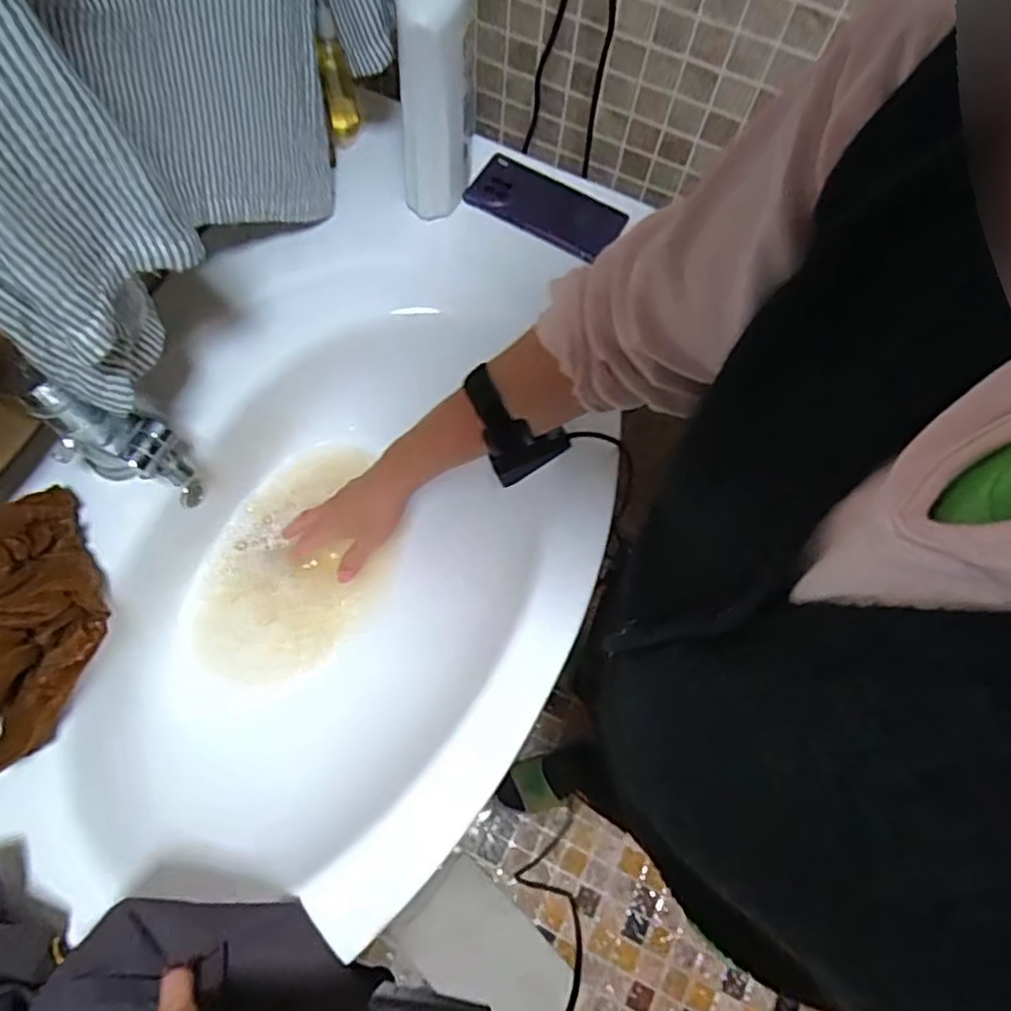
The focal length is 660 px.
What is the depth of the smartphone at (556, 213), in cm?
70.8
